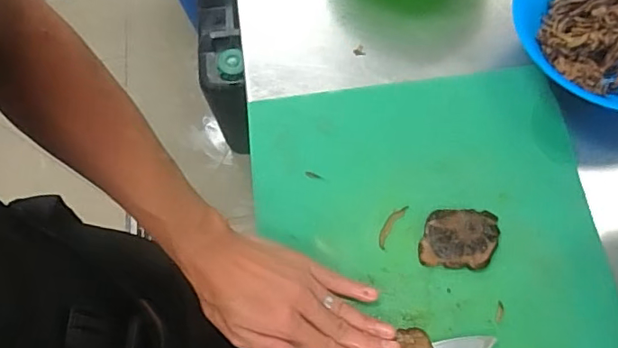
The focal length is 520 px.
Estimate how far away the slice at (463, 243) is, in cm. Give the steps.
Edges: (419, 241), (498, 241)
Real size: about 7.2 cm
Apparent size = 498 - 419 = 79 px
Distance from the camera = focal length * real size / apparent size = 520 * 7.2 / 79 = 47.4 cm
